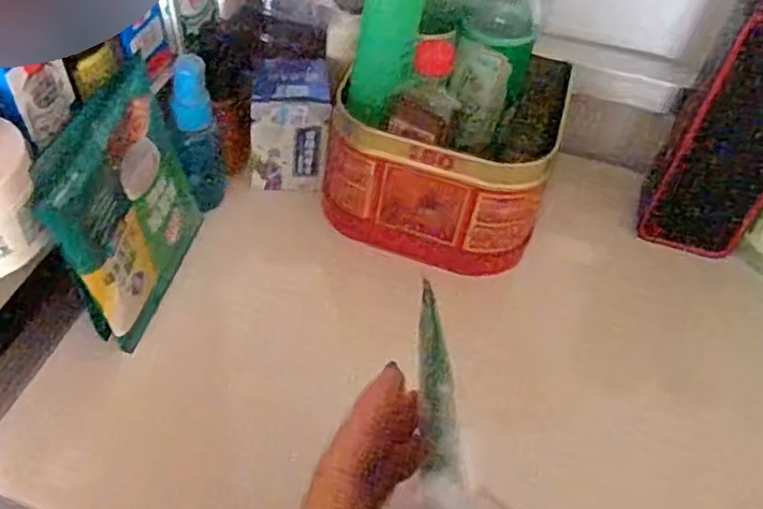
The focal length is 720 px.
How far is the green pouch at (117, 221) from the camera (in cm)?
42.9
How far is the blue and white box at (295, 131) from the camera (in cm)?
52.7
